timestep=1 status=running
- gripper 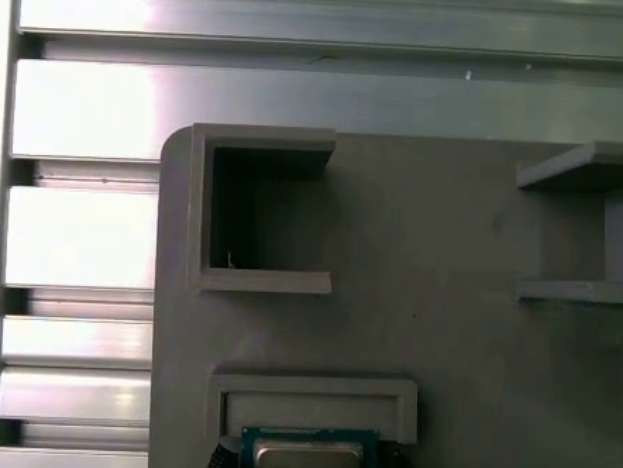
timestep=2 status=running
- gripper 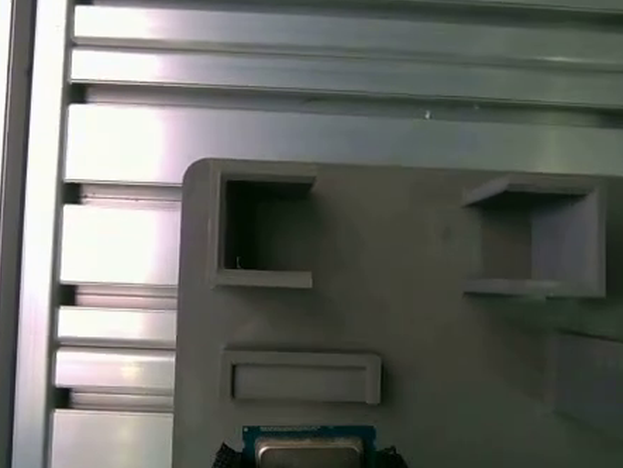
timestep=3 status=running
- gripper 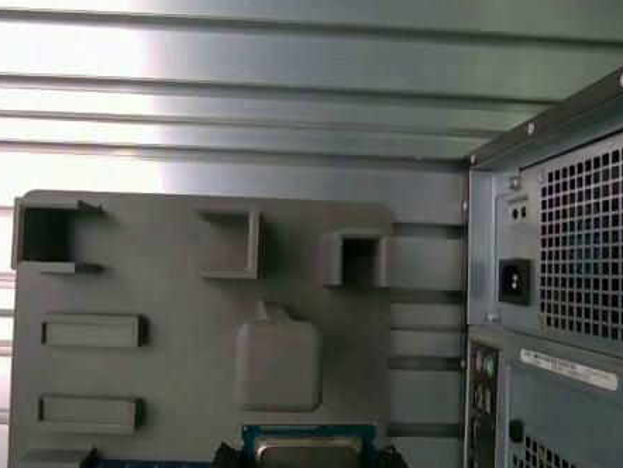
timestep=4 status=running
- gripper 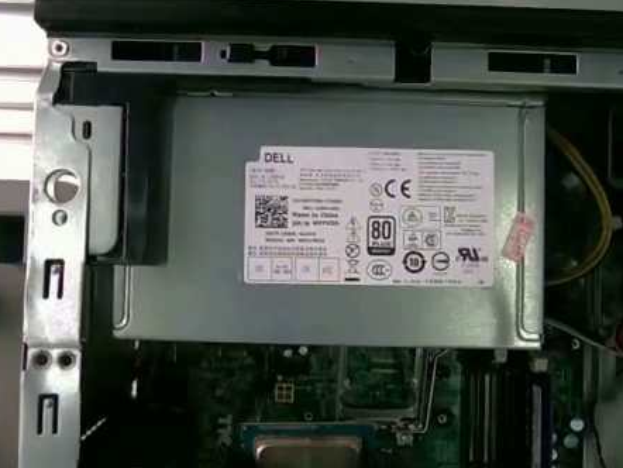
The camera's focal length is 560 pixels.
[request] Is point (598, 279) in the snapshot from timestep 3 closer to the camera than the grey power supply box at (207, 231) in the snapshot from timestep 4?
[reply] no
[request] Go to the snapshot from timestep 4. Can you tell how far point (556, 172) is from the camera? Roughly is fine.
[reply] approx. 13in
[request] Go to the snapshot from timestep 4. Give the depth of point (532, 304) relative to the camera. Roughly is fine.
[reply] approx. 7in
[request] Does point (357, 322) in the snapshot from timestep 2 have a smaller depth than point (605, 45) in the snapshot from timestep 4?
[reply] no
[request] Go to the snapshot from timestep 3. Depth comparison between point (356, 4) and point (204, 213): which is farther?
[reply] point (356, 4)
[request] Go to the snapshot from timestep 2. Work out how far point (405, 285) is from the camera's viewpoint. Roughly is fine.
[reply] approx. 8in
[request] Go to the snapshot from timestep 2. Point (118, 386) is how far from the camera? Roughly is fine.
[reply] approx. 8in
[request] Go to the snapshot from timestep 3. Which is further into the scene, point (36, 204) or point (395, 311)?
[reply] point (395, 311)
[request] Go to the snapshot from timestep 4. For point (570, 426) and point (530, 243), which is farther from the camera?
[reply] point (570, 426)
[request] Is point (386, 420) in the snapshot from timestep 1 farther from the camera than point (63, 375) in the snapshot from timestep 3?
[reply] no
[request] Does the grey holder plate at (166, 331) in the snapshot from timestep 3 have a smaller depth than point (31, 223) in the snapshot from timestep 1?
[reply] no
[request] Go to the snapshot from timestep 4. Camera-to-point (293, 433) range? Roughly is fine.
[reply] approx. 6in
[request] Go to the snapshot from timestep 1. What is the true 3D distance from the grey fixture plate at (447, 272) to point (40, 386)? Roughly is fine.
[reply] approx. 5in
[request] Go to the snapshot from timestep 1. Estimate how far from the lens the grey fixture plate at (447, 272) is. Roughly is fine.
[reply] approx. 7in
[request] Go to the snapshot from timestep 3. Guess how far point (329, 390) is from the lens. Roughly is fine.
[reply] approx. 13in
